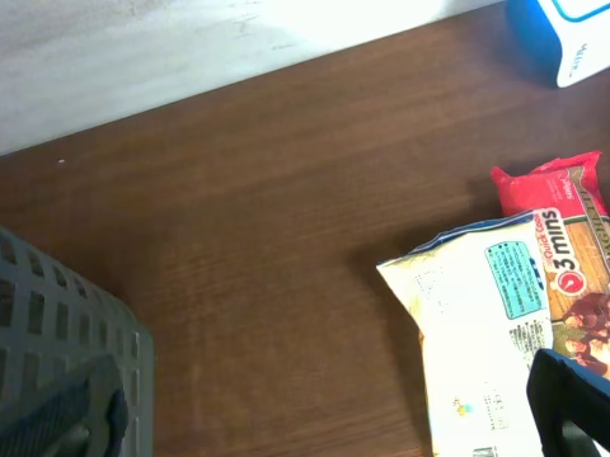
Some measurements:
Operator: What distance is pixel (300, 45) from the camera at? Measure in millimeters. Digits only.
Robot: 495
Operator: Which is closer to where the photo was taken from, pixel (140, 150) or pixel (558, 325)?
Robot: pixel (558, 325)
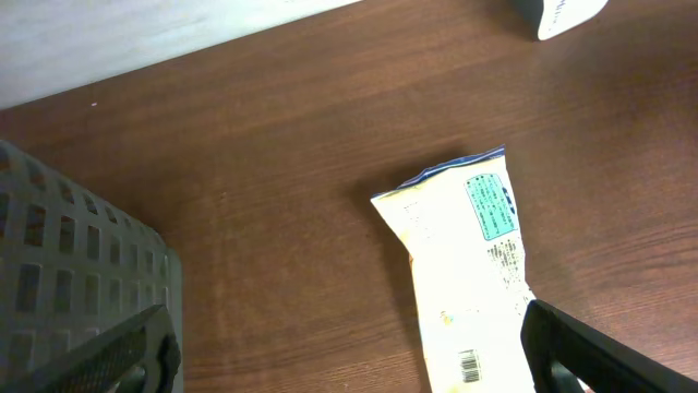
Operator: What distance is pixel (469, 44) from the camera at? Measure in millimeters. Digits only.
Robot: 429
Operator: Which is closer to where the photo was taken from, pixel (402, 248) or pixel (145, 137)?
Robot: pixel (402, 248)
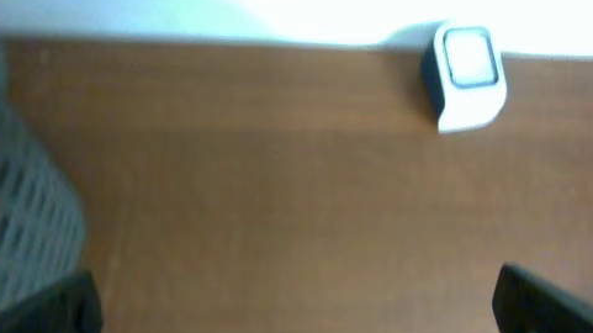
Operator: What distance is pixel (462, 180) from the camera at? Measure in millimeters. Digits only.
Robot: 548
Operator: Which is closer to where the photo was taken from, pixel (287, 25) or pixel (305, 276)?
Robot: pixel (305, 276)
